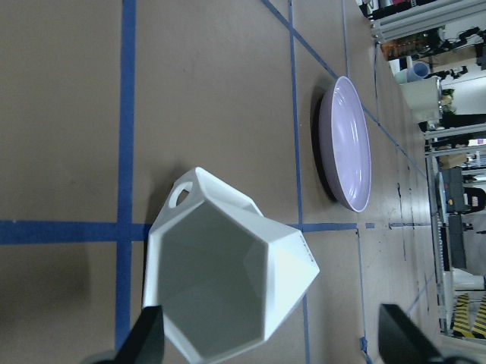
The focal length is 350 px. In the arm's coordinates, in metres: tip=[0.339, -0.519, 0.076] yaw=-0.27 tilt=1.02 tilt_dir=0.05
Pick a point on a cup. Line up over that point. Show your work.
Cup: pixel (228, 296)
Going straight down, the gripper lands at: (247, 306)
Error right in the picture: about 0.000 m
Error up in the picture: about 0.004 m
Picture right, in the arm's axes = (cos(yaw), sin(yaw)) = (cos(-0.27), sin(-0.27)) = (0.964, -0.267)
Picture up, in the arm's axes = (-sin(yaw), cos(yaw)) = (0.267, 0.964)
Move = error right * picture right + error up * picture up = 0.000 * (0.964, -0.267) + 0.004 * (0.267, 0.964) = (0.001, 0.004) m
New position = tip + move = (0.339, -0.519) + (0.001, 0.004) = (0.340, -0.515) m
Length of the move = sqrt(0.001^2 + 0.004^2) = 0.004 m
Lined up before moving (within 0.02 m)? 0.004 < 0.02, so yes
